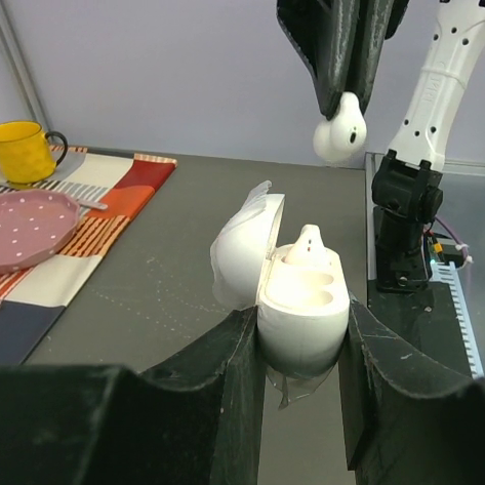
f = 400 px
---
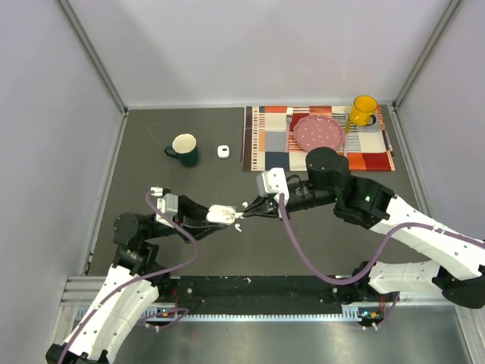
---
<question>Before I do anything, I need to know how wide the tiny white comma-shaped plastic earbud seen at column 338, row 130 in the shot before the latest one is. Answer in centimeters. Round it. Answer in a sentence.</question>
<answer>Measured across, the tiny white comma-shaped plastic earbud seen at column 338, row 130 in the shot before the latest one comes to 2 cm.</answer>
